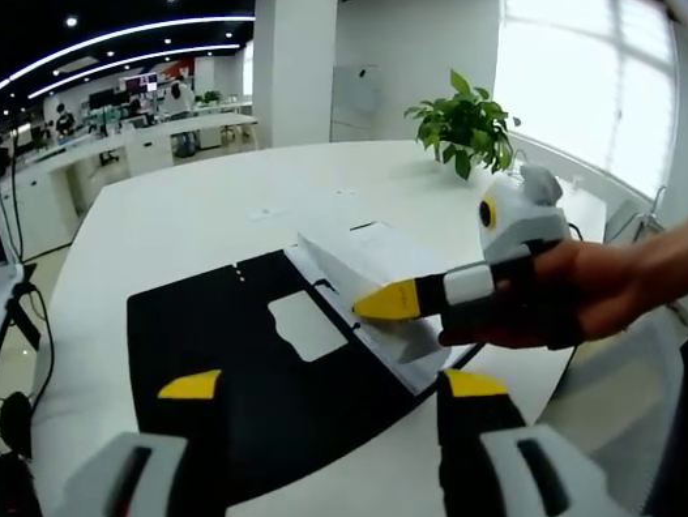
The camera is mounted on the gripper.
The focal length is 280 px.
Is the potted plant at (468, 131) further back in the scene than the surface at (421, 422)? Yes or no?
Yes.
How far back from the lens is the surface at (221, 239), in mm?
471
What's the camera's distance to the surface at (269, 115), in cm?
255.1
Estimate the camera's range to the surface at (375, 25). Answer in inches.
97.9
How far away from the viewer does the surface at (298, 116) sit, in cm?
269.7
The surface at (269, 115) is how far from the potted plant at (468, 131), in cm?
240.4
